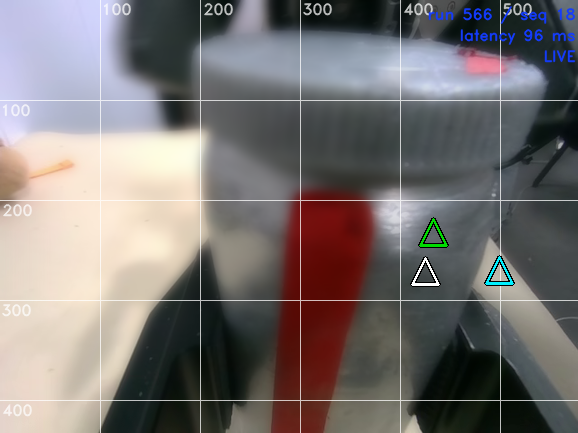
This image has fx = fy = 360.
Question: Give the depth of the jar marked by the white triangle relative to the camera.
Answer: 2.1 inches

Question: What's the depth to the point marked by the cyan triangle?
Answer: 13.0 inches

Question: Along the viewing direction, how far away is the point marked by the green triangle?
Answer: 2.1 inches

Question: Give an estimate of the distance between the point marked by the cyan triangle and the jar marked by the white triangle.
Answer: 13.0 inches

